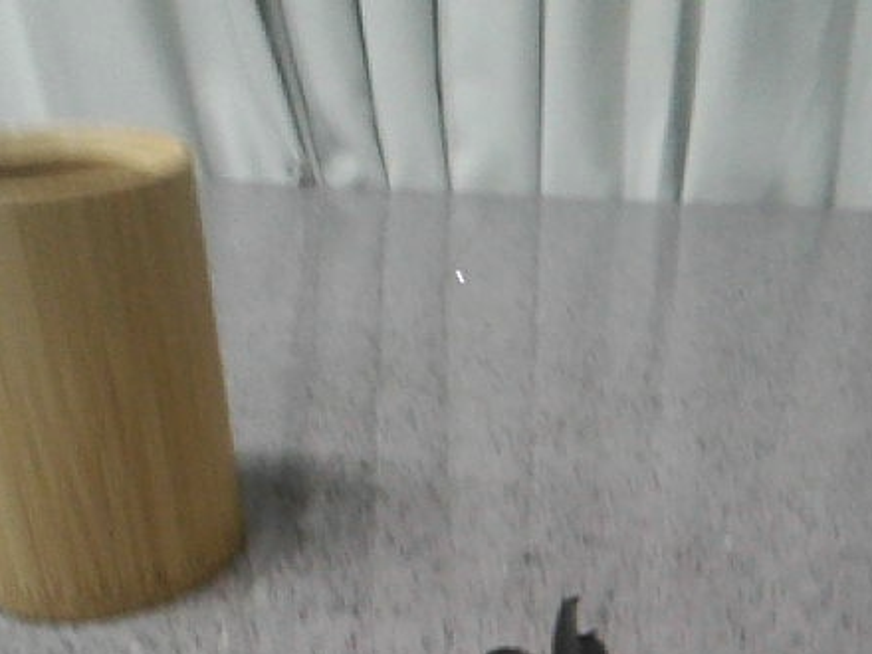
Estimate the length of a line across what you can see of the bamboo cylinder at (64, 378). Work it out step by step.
Physical span ≈ 14.4 cm
Opposite edges: (31, 134), (98, 617)
Span in the image = √((98 − 31)² + (617 − 134)²) = 488 px
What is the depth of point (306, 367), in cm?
45.4
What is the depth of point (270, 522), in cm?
33.7
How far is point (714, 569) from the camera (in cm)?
31.7
